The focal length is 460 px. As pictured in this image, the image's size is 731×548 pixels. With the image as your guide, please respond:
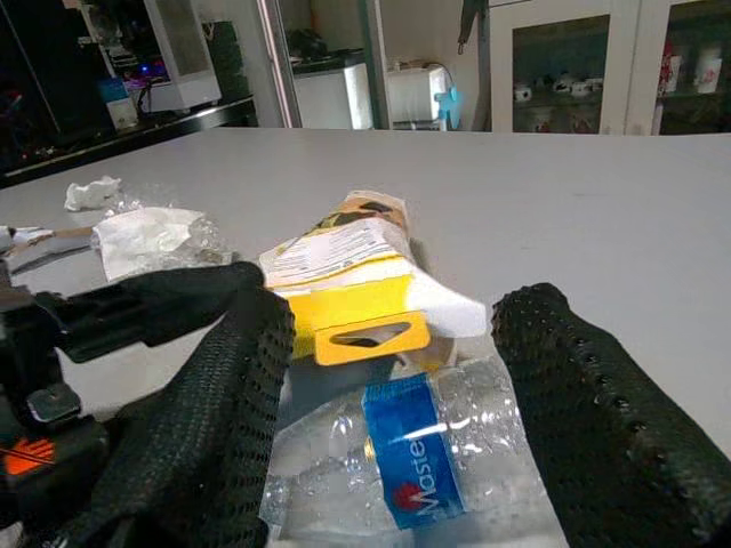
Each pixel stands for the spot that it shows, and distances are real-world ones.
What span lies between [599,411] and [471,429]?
9.0cm

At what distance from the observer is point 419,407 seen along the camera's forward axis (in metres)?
0.152

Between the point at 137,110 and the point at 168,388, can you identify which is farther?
the point at 137,110

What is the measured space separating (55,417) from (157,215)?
0.803ft

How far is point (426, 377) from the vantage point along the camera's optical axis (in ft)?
0.542

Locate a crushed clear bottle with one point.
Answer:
(411, 457)

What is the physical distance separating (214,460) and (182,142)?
1009 millimetres

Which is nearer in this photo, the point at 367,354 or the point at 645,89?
the point at 367,354

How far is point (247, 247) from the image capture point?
16.09 inches

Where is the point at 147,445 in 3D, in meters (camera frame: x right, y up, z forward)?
(-0.027, -0.022, 0.058)

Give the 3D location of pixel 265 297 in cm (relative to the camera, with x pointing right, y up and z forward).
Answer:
(-2.1, -0.6, 9.8)

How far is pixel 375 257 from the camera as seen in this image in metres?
0.217

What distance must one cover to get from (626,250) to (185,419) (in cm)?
30.7

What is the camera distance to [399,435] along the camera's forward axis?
148mm

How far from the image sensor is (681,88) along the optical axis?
102.4 cm

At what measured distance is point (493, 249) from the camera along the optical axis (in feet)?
1.077

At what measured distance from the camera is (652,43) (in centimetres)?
98.3

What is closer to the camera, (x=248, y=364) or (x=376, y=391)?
(x=248, y=364)
